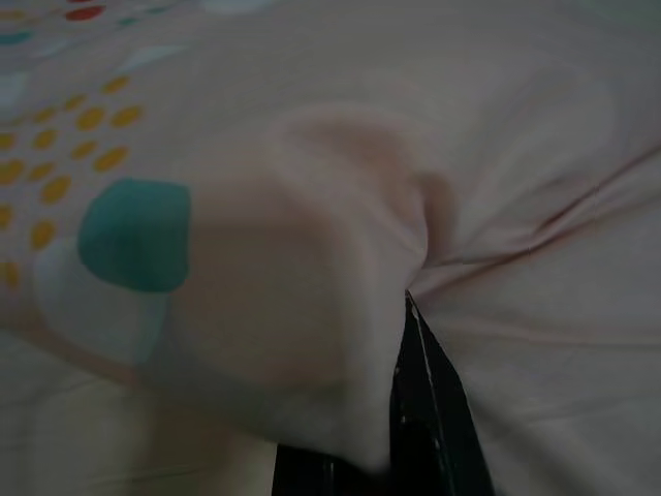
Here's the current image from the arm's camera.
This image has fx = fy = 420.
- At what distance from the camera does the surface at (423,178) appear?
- From the lens, the surface at (423,178) is about 83 mm away.
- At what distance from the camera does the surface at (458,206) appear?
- From the lens, the surface at (458,206) is about 87 mm away.
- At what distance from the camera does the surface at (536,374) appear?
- From the lens, the surface at (536,374) is about 94 mm away.
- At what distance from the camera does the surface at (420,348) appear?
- From the lens, the surface at (420,348) is about 70 mm away.
